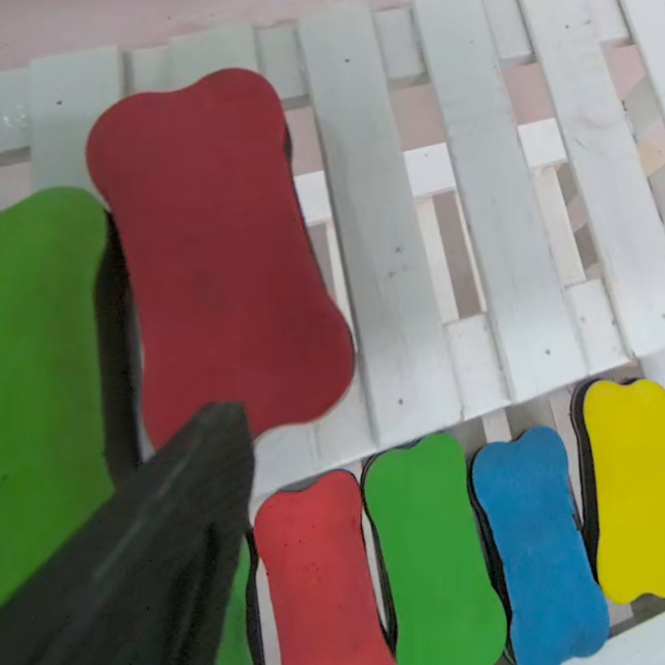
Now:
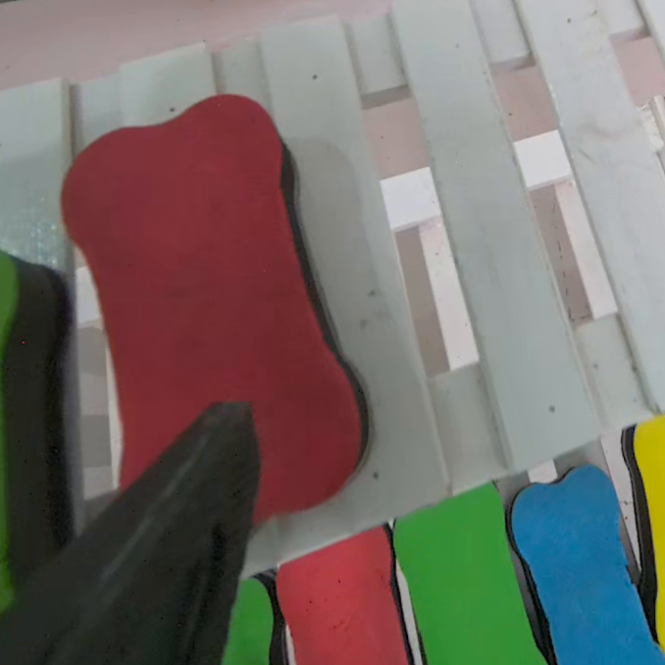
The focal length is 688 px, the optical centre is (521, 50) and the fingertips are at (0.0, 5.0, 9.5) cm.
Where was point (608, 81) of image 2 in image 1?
[599, 80]
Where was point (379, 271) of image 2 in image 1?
[403, 231]
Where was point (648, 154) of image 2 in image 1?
[630, 144]
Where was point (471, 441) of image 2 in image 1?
[477, 376]
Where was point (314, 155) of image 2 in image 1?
[349, 128]
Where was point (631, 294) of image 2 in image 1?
[614, 260]
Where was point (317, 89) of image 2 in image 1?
[350, 71]
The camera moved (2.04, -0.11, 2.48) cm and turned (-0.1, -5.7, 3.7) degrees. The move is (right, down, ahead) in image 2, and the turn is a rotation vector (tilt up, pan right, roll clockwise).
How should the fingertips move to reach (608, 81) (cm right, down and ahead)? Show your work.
Match in image 1: (599, 80)
Lens distortion: small
With the camera's turn undone = (599, 80) rotated by (0.1, 5.7, -3.7) degrees = (671, 72)
Disparity in x = 671 - 608 = 63 px
Pixels from centre = 671 - 521 = 150 px
Depth = (focal length × move right - pixels from centre × move ahead) / disparity = (688 × 2.04 - 150 × 2.48) / 63 = (1403.52 - 372) / 63 = 1031.52 / 63 = 16.4 cm
Right of the camera = (x - centre x) × depth / focal length = (608 - 521) × 16.4 / 688 = 2.1 cm
Down from the camera = (y - centre y) × depth / focal length = (81 - 50) × 16.4 / 688 = 0.7 cm
Offset = (right, down, depth) - fingertips = (2.1, 0.7, 16.4) - (0.0, 5.0, 9.5) = (2.1, -4.3, 6.9) cm
If I closed now, would that point be between the fingertips? no
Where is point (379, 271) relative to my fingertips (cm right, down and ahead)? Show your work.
Match in image 1: (403, 231)
Lens distortion: small
With the camera's turn undone = (403, 231) rotated by (0.1, 5.7, -3.7) degrees = (484, 233)
Disparity in x = 484 - 379 = 105 px
Pixels from centre = 484 - 521 = -37 px
Depth = (focal length × move right - pixels from centre × move ahead) / disparity = (688 × 2.04 - (-37) × 2.48) / 105 = (1403.52 - (-91.76)) / 105 = 1495.28 / 105 = 14.2 cm
Right of the camera ≈ -2.9 cm
Down from the camera ≈ 4.3 cm
Offset = (right, down, depth) - fingertips = (-2.9, 4.3, 14.2) - (0.0, 5.0, 9.5) = (-2.9, -0.7, 4.7) cm
If I closed now, would that point be between the fingertips? no
